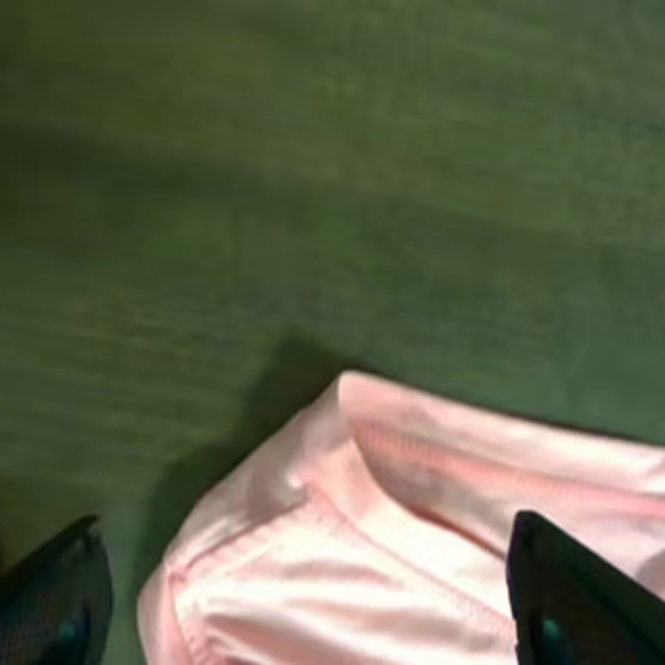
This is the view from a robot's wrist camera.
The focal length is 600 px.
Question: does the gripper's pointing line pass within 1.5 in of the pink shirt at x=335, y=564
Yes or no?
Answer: No

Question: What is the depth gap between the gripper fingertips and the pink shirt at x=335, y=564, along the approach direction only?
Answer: 2 in or so.

